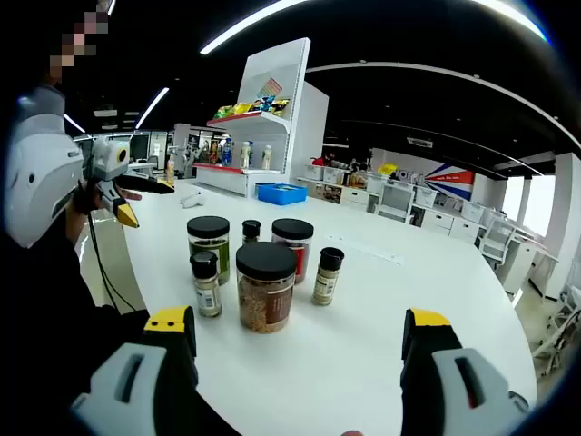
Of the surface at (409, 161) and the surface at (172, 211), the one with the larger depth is the surface at (409, 161).
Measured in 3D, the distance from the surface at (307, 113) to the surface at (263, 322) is 3.51 m.
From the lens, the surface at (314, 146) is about 3.54 m away.
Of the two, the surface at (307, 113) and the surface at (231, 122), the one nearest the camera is the surface at (231, 122).
